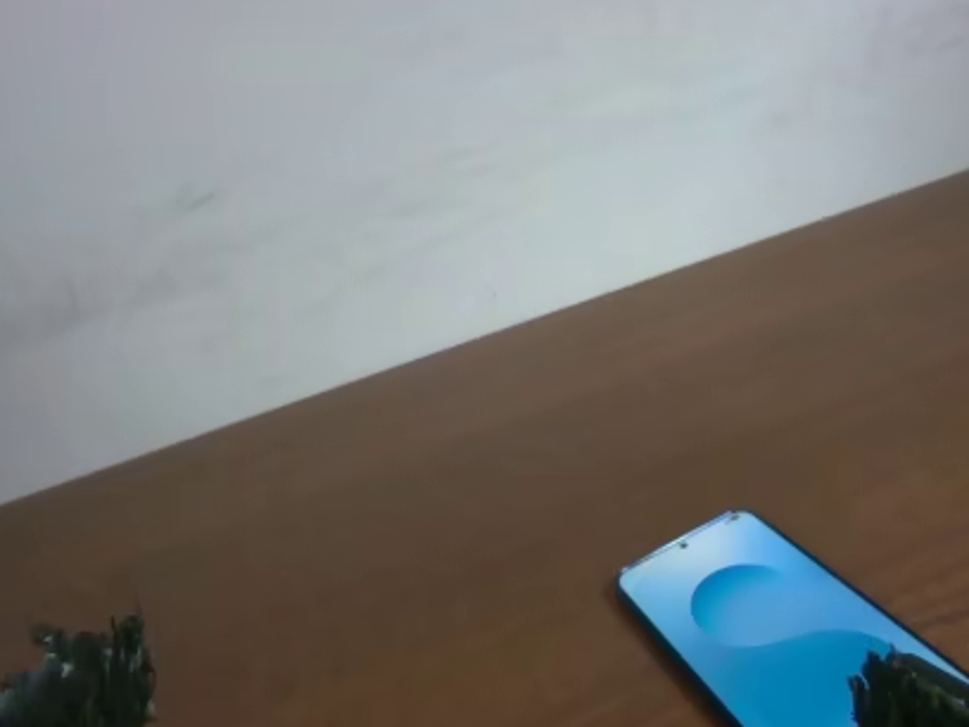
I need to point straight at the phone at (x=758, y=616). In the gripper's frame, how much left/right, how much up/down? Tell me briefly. Move the gripper 0.097m right and 0.136m down.
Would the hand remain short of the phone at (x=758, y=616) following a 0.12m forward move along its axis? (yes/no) Yes.
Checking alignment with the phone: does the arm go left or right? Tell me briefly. Going by the photo, right.
